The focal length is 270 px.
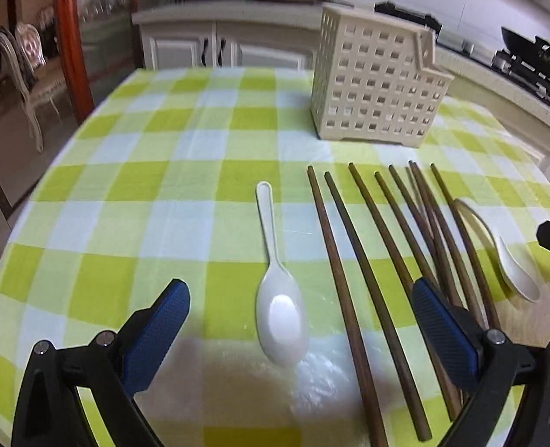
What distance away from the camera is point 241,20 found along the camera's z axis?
58.2cm

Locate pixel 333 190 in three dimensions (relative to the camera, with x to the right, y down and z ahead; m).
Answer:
(0.053, -0.030, 0.239)

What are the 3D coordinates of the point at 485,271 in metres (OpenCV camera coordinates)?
(0.191, 0.048, 0.188)

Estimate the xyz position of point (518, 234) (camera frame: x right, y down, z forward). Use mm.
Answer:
(280, 18, 216)

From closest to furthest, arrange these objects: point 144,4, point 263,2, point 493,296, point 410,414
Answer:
point 410,414 < point 493,296 < point 263,2 < point 144,4

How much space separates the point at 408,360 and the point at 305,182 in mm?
174

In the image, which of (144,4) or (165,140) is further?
(144,4)

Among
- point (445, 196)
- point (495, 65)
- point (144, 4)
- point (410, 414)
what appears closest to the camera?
point (410, 414)

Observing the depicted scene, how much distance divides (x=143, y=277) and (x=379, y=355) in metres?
0.171

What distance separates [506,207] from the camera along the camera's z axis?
0.244 meters

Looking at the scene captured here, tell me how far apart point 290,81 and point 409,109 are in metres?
0.223

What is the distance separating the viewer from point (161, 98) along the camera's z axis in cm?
35.0

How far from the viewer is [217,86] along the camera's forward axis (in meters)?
0.377

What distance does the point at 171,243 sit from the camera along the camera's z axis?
0.648 ft

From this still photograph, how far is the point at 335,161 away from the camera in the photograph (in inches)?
10.57

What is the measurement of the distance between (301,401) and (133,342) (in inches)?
4.26

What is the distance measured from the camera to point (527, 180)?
28.8cm

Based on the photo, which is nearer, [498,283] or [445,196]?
[498,283]

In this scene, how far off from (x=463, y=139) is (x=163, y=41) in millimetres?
966

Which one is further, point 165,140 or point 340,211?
point 165,140

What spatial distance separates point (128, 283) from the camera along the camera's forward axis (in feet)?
0.569

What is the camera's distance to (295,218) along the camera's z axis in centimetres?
21.9

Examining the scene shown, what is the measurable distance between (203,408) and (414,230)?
216mm
